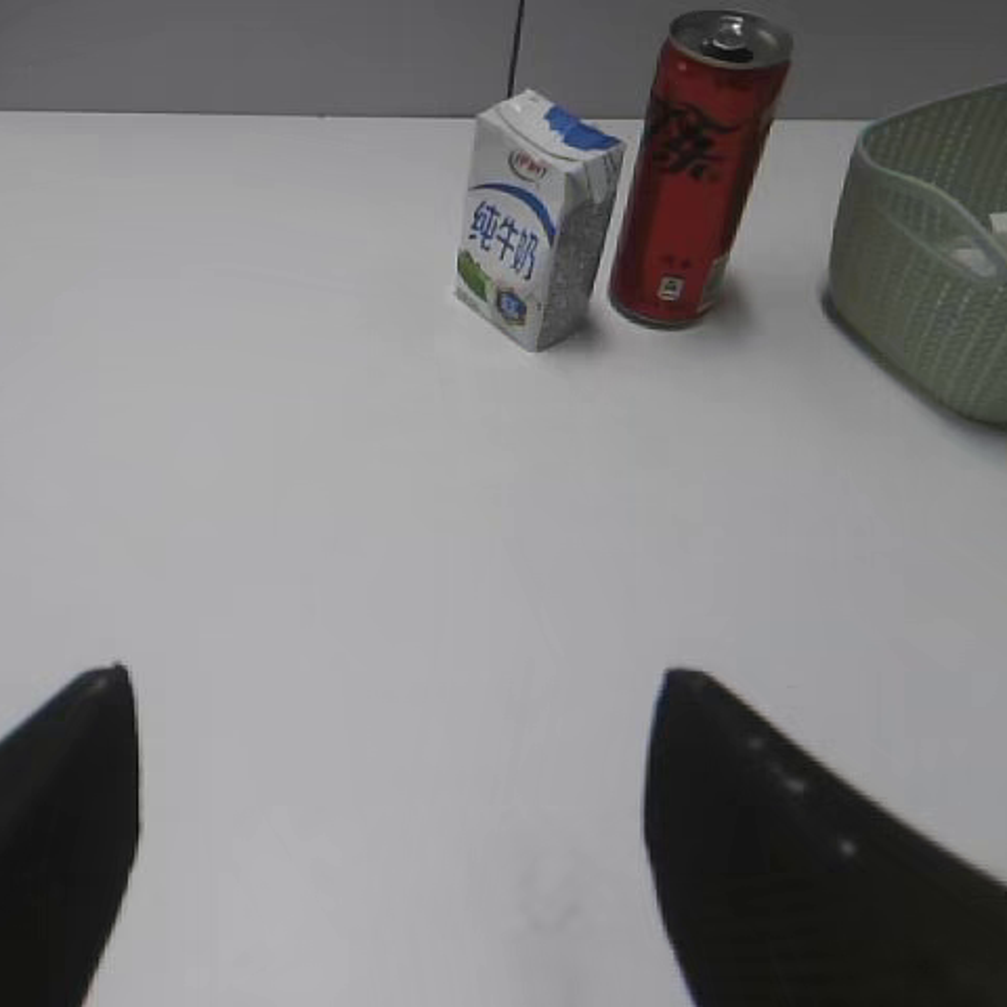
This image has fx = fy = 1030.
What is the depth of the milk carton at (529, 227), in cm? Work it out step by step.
Real size ≈ 10.8 cm
Edge pixels: (507, 331), (557, 106)
Size in pixels = √((557 - 507)² + (331 - 106)²) = 230 px
Depth = focal length · real size / size in pixels = 1030 · 10.8 / 230 = 48.4 cm
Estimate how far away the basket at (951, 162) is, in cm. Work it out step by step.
Real size ≈ 14.9 cm
Edge pixels: (933, 103), (933, 397)
Size in pixels = 397 - 103 = 294 px
Depth = focal length · real size / size in pixels = 1030 · 14.9 / 294 = 52.2 cm
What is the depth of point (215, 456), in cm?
45.9
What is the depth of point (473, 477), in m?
0.45
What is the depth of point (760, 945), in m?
0.09
